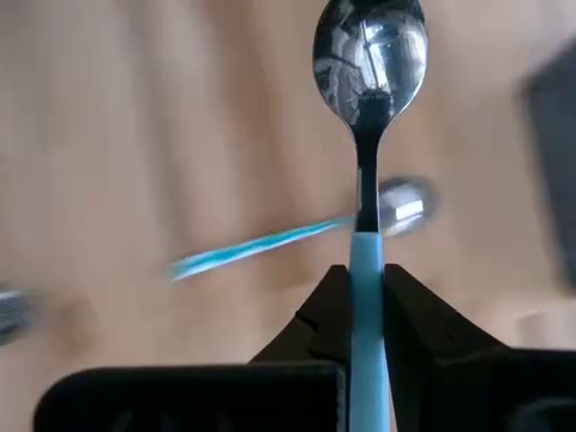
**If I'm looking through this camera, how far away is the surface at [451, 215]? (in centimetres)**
27.3

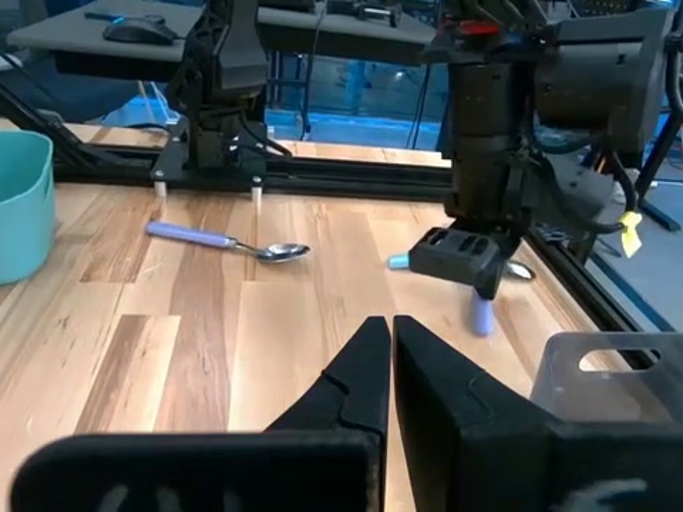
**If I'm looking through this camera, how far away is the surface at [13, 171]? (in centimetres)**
43.8

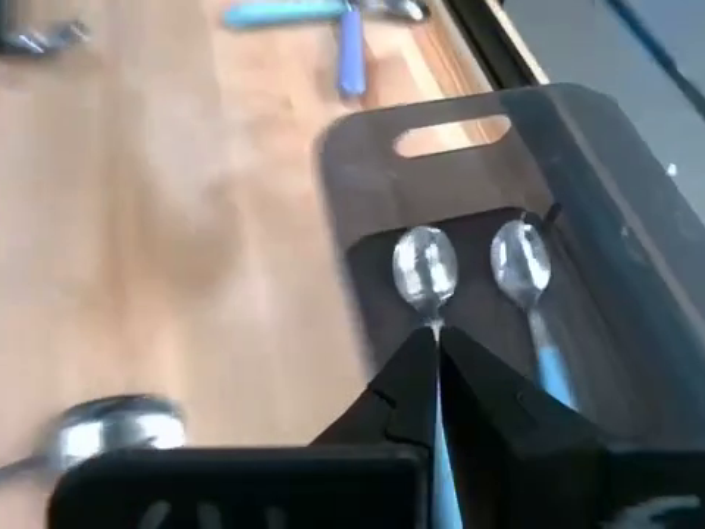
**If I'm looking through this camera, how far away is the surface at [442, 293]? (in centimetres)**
24.0

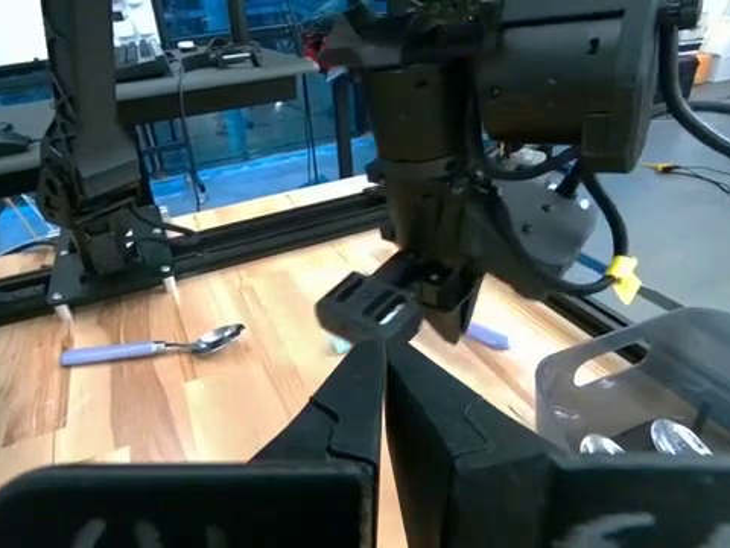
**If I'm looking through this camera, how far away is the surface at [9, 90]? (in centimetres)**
232.1

